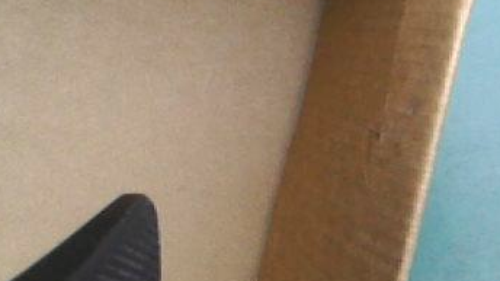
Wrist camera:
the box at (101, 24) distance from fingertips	183 mm
